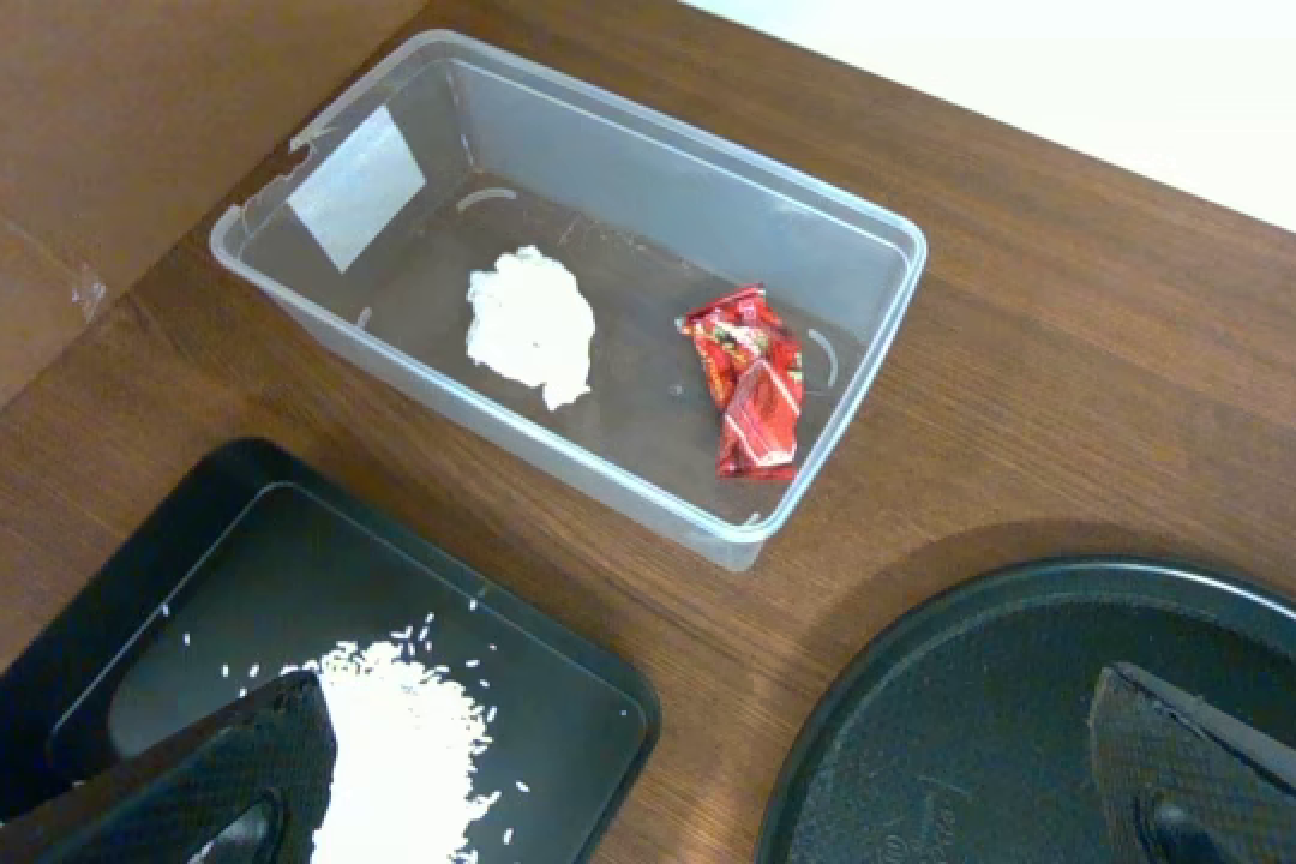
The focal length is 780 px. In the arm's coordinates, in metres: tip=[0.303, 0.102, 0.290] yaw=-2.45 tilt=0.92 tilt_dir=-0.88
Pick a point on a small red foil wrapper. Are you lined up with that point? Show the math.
Small red foil wrapper: pixel (745, 339)
Spot straight below the gripper: (716, 789)
Error right in the picture ≈ 0.014 m
Error up in the picture ≈ 0.224 m
Picture right, in the arm's axes = (cos(yaw), sin(yaw)) = (cos(-2.45), sin(-2.45)) = (-0.770, -0.638)
Picture up, in the arm's axes = (-sin(yaw), cos(yaw)) = (0.638, -0.770)
Move = error right × picture right + error up × picture up = 0.014 × (-0.770, -0.638) + 0.224 × (0.638, -0.770) = (0.132, -0.181) m
New position = tip + move = (0.303, 0.102) + (0.132, -0.181) = (0.435, -0.079) m
Length of the move = √(0.132² + (-0.181)²) = 0.224 m
Lined up (within 0.02 m)? 0.224 ≥ 0.02, so no
